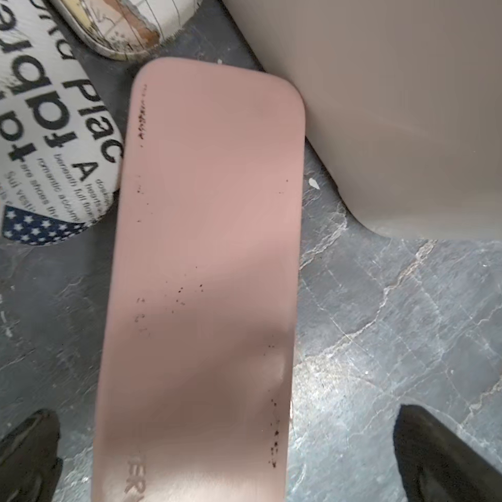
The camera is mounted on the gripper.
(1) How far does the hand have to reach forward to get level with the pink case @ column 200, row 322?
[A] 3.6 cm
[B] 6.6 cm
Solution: [A]
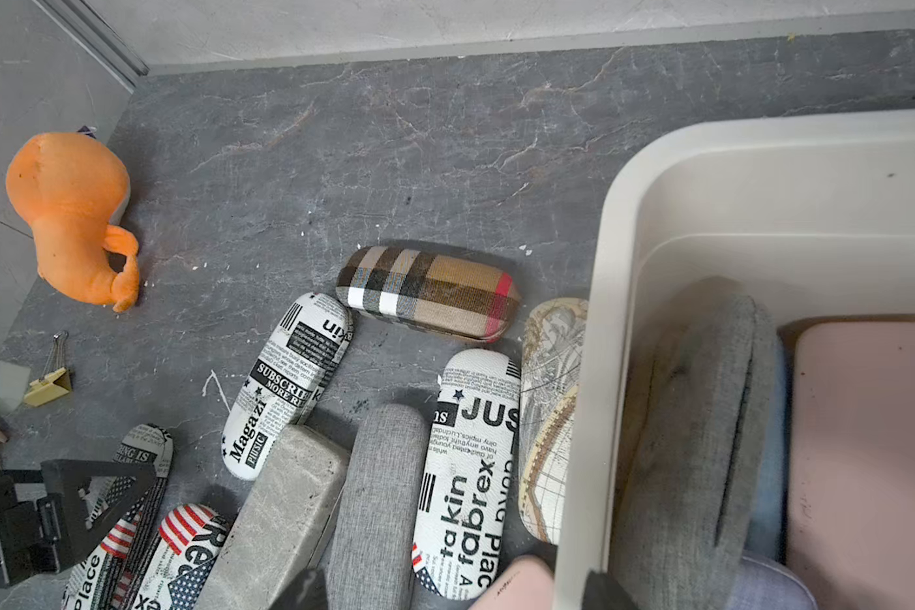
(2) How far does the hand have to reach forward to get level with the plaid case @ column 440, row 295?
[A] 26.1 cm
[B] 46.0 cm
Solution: [A]
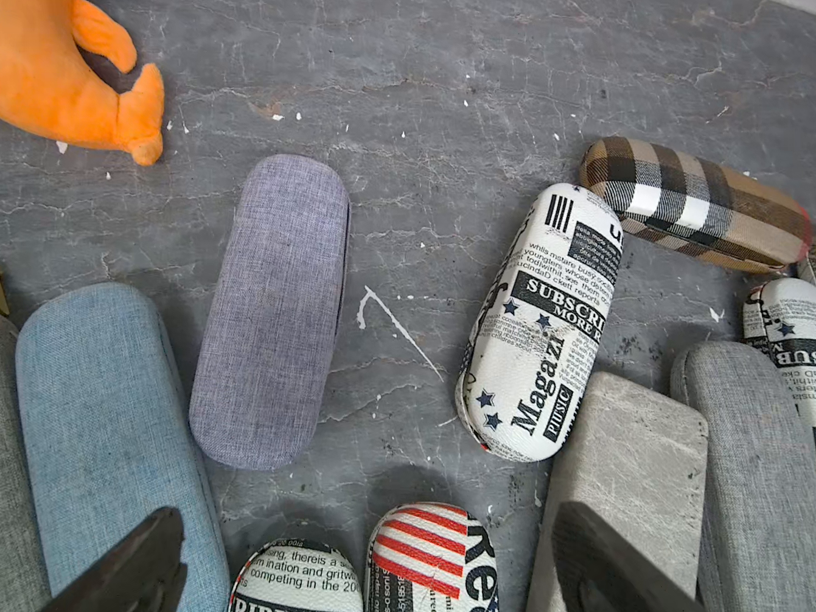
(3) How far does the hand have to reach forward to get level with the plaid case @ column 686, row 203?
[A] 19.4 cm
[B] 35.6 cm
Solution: [A]
